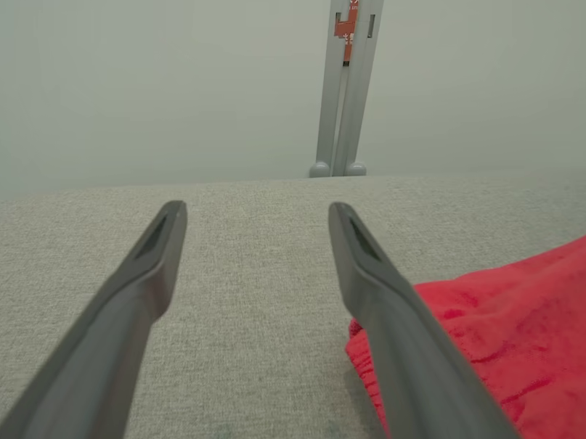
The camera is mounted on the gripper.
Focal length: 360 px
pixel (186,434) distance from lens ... 15.9 centimeters
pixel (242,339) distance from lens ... 20.0 centimeters
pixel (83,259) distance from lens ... 24.4 centimeters
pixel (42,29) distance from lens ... 47.0 centimeters
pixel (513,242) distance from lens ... 29.1 centimeters
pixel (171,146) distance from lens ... 61.7 centimeters
